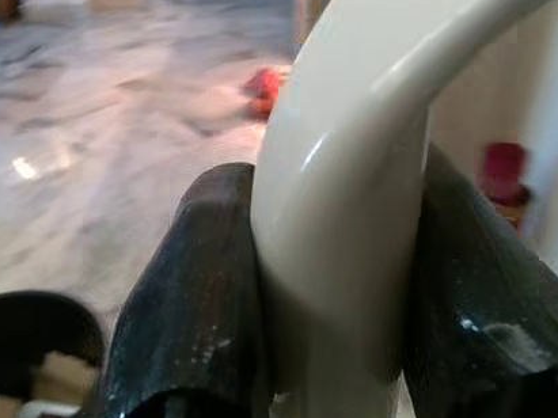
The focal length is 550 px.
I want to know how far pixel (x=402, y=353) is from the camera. Around 79 millimeters
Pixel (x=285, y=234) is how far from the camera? Around 62 millimeters
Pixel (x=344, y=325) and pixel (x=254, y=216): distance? Around 17 millimeters
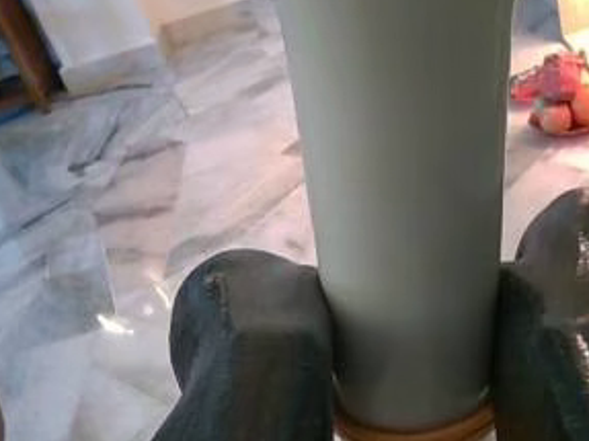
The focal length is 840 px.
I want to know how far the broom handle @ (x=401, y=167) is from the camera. Around 78 millimeters
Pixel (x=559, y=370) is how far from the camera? Around 72 millimeters
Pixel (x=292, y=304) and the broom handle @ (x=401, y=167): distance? Around 19 millimeters
